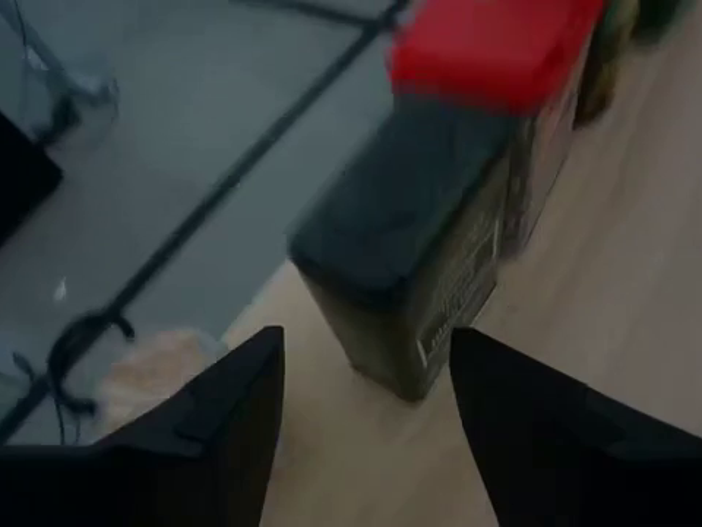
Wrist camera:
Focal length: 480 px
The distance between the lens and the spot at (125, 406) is 0.110 m.
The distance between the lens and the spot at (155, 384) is 0.115 m.
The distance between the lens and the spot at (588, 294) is 0.162 m.
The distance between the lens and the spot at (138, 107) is 1.855 m.
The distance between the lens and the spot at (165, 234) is 1.472 m.
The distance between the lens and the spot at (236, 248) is 1.390 m.
